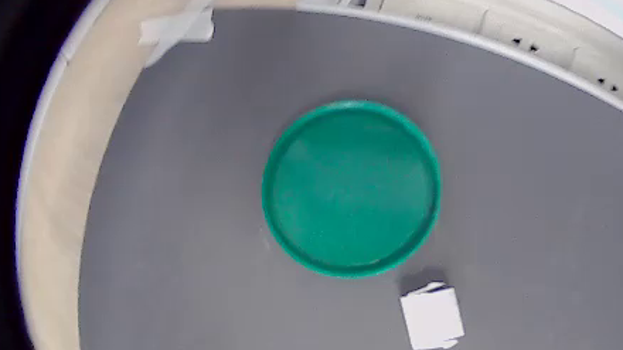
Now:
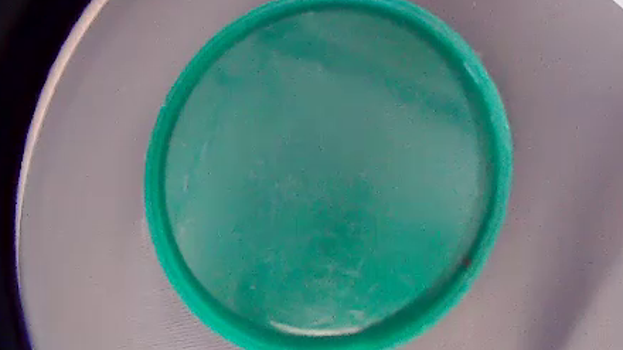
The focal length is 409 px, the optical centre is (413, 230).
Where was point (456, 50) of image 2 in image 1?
[396, 121]
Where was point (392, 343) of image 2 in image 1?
[407, 253]
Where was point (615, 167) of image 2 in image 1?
[489, 147]
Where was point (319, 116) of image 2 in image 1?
[346, 168]
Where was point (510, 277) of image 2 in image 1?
[450, 212]
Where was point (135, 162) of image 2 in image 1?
[245, 215]
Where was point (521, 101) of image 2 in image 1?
[432, 134]
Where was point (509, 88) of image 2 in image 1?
[424, 130]
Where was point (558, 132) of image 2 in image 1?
[453, 142]
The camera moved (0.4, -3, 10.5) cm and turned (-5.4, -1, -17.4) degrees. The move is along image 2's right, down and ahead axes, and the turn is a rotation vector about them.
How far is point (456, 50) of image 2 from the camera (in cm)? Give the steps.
Match in image 1: (396, 121)
Lens distortion: too large to triangulate
Estimated depth: about 7.9 cm
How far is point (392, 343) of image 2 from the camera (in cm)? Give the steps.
Match in image 1: (407, 253)
Lens distortion: small
Without the rotation = (407, 253) rotated by (5.4, 1, 17.4) degrees = (413, 213)
Shift in y = 213 - 343 = -130 px
Pixels from centre = 213 - 230 = -17 px
Depth = (focal length * move down - pixels from centre * move ahead) / shift = (409 * (-3) - (-17) * 10.5) / (-130) = (-1227 - (-178.5)) / (-130) = -1048.5 / (-130) = 8.1 cm
